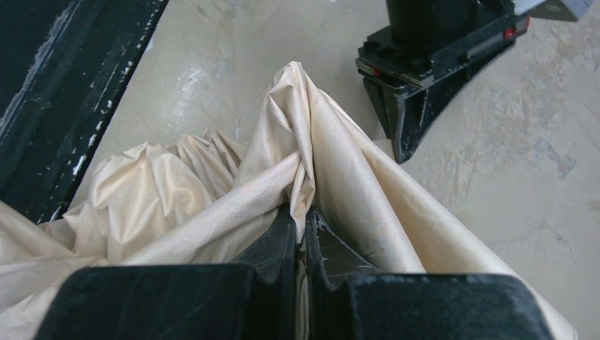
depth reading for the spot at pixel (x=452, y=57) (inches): 7.6
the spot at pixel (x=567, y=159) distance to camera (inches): 13.7
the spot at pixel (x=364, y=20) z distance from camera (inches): 12.6
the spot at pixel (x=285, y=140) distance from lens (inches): 5.0
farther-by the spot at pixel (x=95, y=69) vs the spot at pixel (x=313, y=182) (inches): 5.4
